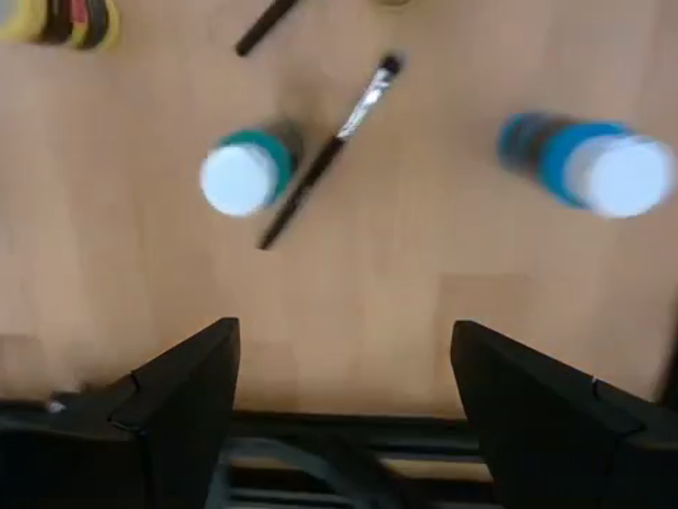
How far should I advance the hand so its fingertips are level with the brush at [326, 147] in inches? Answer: 6.5 inches
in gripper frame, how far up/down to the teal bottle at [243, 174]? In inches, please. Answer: Up: 1.0 inches
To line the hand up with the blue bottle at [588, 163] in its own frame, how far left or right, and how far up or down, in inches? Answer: Right: 3.7 inches; up: 1.3 inches
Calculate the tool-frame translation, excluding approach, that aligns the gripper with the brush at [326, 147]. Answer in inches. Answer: Right: 0.1 inches; up: 1.0 inches
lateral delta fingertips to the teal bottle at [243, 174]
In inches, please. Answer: Left: 1.3 inches
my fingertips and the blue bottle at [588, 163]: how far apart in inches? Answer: 4.8 inches
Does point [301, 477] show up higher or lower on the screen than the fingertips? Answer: Lower
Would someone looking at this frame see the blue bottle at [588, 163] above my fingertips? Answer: Yes
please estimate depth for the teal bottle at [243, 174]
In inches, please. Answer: 6.7 inches
